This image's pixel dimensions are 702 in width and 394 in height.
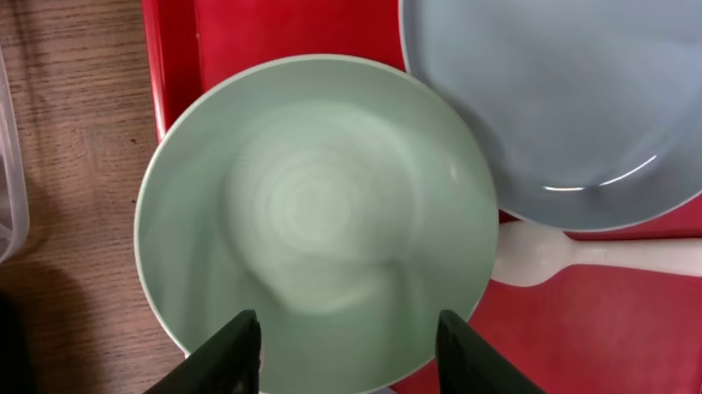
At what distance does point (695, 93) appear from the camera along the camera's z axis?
0.19 metres

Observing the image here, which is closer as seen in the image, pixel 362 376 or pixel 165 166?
pixel 165 166

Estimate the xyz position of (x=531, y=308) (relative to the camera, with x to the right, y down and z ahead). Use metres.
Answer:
(0.094, 0.058, 0.203)

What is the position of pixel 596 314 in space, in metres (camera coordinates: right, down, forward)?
(0.134, 0.064, 0.211)

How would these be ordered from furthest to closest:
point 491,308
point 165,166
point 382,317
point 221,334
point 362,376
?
point 491,308
point 382,317
point 362,376
point 165,166
point 221,334

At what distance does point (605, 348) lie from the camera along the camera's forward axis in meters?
0.22

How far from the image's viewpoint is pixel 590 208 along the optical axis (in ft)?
0.60

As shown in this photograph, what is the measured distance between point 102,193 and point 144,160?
23mm

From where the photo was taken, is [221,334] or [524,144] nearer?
[221,334]

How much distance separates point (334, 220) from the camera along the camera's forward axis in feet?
0.57

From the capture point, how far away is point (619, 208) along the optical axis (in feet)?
0.59

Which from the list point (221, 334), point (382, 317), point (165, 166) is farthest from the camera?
point (382, 317)

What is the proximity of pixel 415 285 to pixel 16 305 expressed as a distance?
17.1 cm

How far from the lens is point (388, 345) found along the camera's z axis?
155 millimetres

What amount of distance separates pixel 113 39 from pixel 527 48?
0.17 m

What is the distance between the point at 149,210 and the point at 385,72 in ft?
0.28

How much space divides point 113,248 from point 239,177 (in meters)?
0.06

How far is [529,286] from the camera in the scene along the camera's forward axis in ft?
0.63

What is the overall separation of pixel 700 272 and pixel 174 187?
0.26 metres

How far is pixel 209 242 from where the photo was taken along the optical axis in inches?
6.15

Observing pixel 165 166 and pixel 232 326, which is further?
pixel 165 166

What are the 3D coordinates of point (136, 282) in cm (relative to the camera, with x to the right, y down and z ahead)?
(-9.5, 3.8, 17.2)

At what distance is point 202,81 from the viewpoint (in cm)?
15.4
